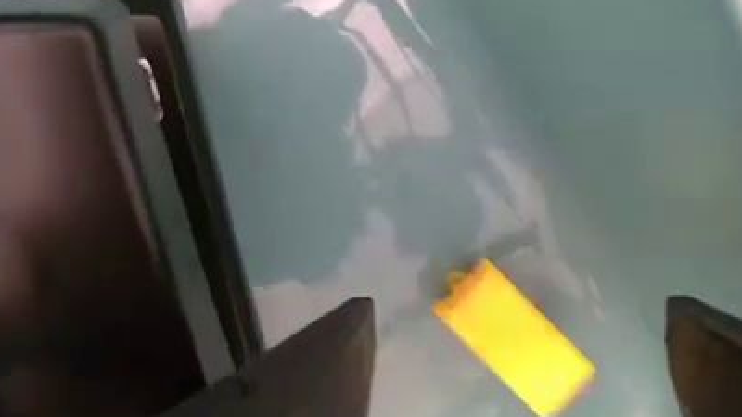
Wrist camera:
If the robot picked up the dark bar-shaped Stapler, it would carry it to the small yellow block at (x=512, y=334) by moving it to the right in the frame.
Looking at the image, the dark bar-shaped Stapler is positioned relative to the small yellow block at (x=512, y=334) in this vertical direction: up.
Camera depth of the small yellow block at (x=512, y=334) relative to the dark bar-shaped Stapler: farther.
